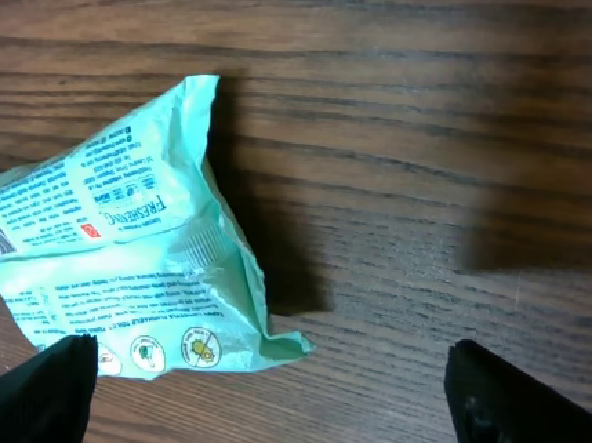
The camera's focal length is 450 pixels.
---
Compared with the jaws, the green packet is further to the left in the image.
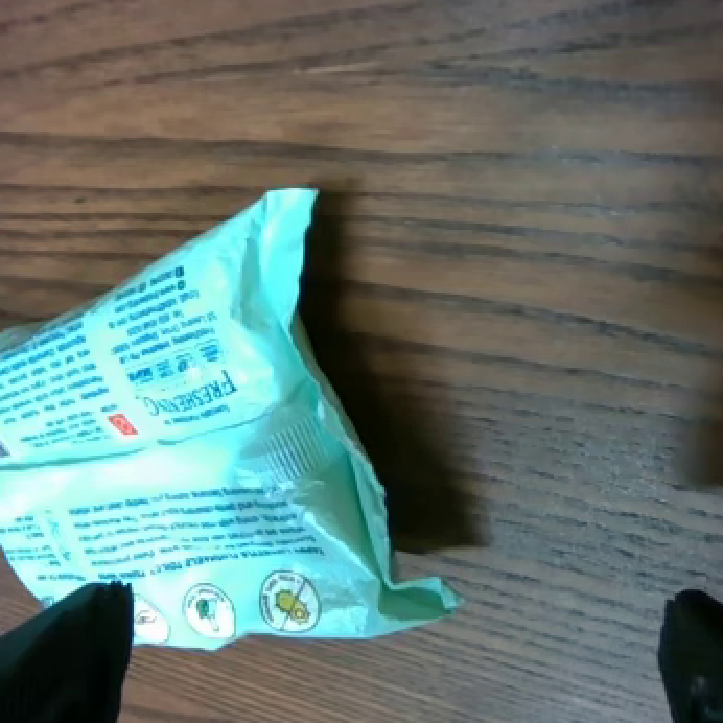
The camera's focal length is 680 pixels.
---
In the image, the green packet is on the left.
